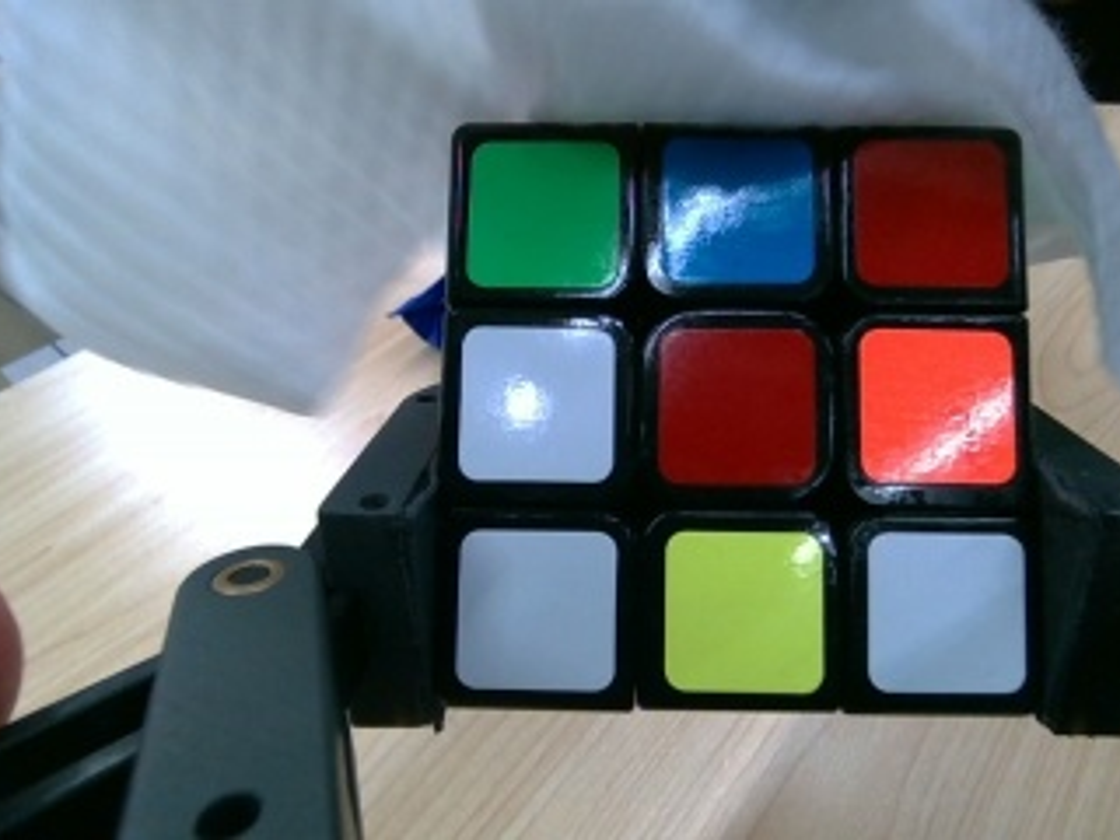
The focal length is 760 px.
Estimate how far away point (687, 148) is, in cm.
8.5
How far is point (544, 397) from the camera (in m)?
0.08
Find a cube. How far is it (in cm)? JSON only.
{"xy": [740, 414], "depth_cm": 8.3}
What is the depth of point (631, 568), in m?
0.08
